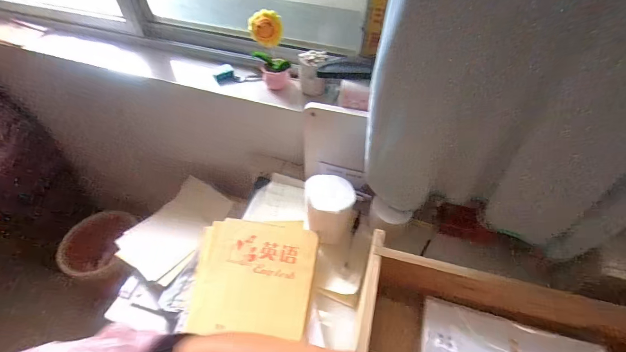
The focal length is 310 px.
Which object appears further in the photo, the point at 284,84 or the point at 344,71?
the point at 284,84

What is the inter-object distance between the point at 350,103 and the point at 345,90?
0.083ft

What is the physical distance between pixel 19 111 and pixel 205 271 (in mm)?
962

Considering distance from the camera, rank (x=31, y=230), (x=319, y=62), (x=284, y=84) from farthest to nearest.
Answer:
1. (x=31, y=230)
2. (x=284, y=84)
3. (x=319, y=62)

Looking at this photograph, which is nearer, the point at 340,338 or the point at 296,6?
the point at 340,338

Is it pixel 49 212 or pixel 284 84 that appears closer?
pixel 284 84

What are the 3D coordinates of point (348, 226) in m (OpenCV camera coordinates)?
(0.070, 0.098, 0.601)

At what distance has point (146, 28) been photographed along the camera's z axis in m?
0.778

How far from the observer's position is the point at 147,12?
2.521 feet

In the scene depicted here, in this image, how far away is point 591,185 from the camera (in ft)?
1.505

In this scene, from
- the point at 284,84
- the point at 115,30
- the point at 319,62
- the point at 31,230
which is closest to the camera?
the point at 319,62

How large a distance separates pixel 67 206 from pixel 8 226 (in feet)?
0.530

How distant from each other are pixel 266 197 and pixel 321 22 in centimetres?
42.9

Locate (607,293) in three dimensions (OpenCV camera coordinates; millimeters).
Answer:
(442, 176, 462)

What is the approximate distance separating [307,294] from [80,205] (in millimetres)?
1017

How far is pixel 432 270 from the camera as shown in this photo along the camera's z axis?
516mm

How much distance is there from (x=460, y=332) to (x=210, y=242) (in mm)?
446

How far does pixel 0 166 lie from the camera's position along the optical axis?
3.085 feet

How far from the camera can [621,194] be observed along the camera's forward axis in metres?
0.442

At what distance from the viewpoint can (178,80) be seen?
3.026ft

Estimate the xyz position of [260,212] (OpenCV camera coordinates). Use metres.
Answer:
(-0.112, 0.078, 0.661)

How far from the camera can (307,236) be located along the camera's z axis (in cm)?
56.9

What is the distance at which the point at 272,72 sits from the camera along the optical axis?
0.656 m
